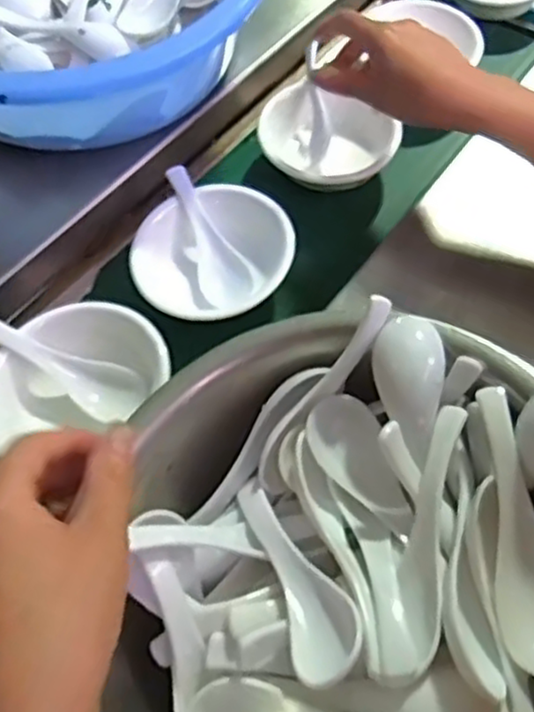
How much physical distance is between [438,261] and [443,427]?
0.809ft

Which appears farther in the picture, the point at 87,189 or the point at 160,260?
the point at 87,189

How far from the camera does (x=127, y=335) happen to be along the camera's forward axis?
48.7cm

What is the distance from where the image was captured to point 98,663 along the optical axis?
0.28m

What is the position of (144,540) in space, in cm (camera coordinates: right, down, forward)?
(-5.3, 8.1, 34.8)

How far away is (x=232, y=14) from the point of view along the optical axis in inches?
19.18

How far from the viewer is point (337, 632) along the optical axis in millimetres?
327

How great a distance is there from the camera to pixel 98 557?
0.30 m

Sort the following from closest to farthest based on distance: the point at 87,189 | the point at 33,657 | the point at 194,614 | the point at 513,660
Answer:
the point at 33,657 < the point at 513,660 < the point at 194,614 < the point at 87,189

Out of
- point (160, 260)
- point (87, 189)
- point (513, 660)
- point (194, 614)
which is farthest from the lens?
point (87, 189)

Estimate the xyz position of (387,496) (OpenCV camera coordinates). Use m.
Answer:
(0.062, 0.067, 0.356)

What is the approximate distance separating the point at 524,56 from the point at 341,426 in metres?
0.45

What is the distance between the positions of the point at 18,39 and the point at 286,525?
1.354 ft

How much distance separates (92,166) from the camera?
59.7 cm

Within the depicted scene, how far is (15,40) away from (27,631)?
0.43 metres

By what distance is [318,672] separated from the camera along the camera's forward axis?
31.0 cm

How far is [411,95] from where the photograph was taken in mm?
430

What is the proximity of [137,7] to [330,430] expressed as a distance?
0.38 metres

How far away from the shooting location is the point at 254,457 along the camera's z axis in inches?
15.34

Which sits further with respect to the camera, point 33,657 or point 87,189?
point 87,189

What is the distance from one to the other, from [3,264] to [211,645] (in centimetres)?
36.0

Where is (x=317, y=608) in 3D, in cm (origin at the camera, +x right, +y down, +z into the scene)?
(2.6, 11.1, 33.7)

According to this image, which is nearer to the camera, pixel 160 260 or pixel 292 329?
pixel 292 329
